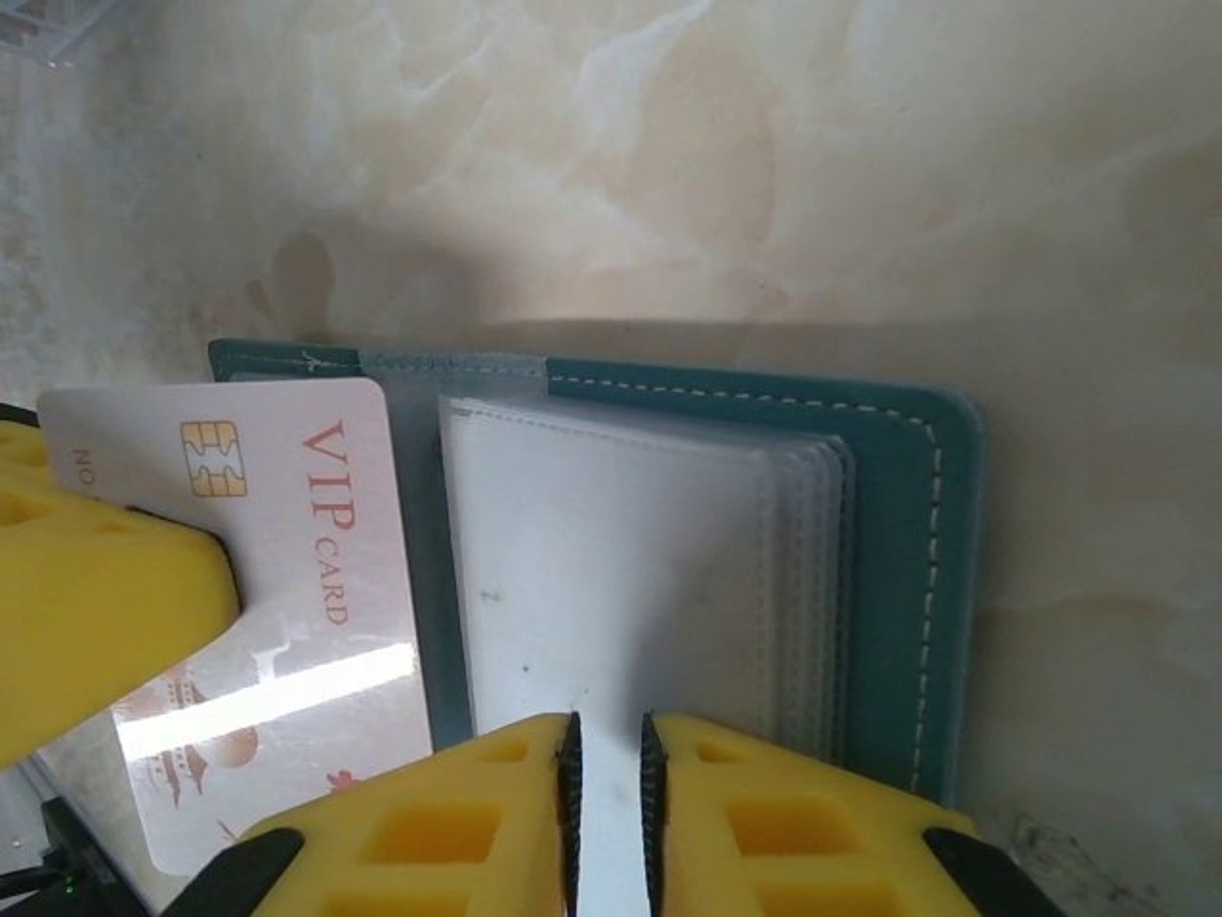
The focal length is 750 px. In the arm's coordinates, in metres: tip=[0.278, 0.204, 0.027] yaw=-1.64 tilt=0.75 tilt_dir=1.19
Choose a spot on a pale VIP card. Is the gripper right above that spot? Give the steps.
Pale VIP card: at (268, 612)
Going straight down, the gripper lands at: (633, 739)
Error right in the image ≈ -0.055 m
Error up in the image ≈ 0.007 m
Image right, in the arm's axes = (cos(yaw), sin(yaw)) = (cos(-1.64), sin(-1.64)) = (-0.069, -0.998)
Image up, in the arm's axes = (-sin(yaw), cos(yaw)) = (0.998, -0.069)
Move = error right · image right + error up · image up = -0.055 · (-0.069, -0.998) + 0.007 · (0.998, -0.069) = (0.011, 0.054) m
Target = tip + move = (0.278, 0.204) + (0.011, 0.054) = (0.289, 0.258) m
Distance to move = √(0.011² + 0.054²) = 0.055 m
Lined up (within 0.02 m)? 0.055 ≥ 0.02, so no
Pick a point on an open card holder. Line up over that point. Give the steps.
Open card holder: at (898, 554)
Going straight down, the gripper lands at: (633, 739)
Error right in the image ≈ 0.028 m
Error up in the image ≈ 0.028 m
Image right, in the arm's axes = (cos(yaw), sin(yaw)) = (cos(-1.64), sin(-1.64)) = (-0.069, -0.998)
Image up, in the arm's axes = (-sin(yaw), cos(yaw)) = (0.998, -0.069)
Move = error right · image right + error up · image up = 0.028 · (-0.069, -0.998) + 0.028 · (0.998, -0.069) = (0.026, -0.030) m
Target = tip + move = (0.278, 0.204) + (0.026, -0.030) = (0.304, 0.174) m
Distance to move = √(0.026² + (-0.030)²) = 0.040 m
Lined up before moving (within 0.02 m)? 0.040 ≥ 0.02, so no
